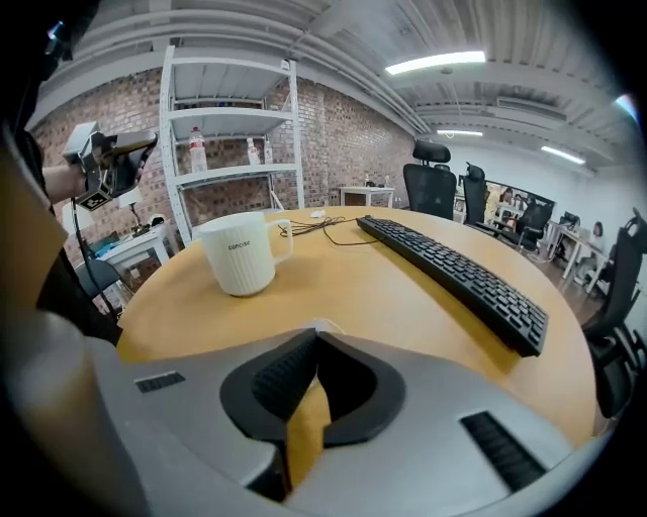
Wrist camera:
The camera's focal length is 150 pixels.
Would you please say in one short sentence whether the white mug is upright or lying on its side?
The white mug is standing upright.

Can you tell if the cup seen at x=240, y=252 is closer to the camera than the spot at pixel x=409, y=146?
Yep

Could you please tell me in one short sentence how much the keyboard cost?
I'm sorry, but the keyboard's price can't be told from the photo.

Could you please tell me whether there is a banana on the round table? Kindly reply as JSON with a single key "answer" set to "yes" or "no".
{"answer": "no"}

